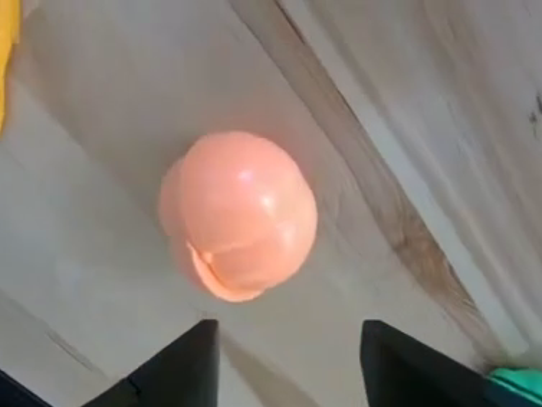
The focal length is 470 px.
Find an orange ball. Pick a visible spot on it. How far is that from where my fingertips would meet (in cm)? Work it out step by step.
Where the fingertips would meet: at (300, 345), depth ≈ 11.0 cm
Orange ball: at (236, 216), depth ≈ 14.0 cm
Forward = object depth − fingertip depth = 14.0 − 11.0 = 3.0 cm
Right of the fingertips ≈ -1.6 cm
Down from the fingertips ≈ -3.3 cm
Distance = √(forward² + right² + down²) = √(3.0² + (-1.6)² + (-3.3)²) = 4.7 cm
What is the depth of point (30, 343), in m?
0.242
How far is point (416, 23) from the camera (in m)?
0.141
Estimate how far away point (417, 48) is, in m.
0.145
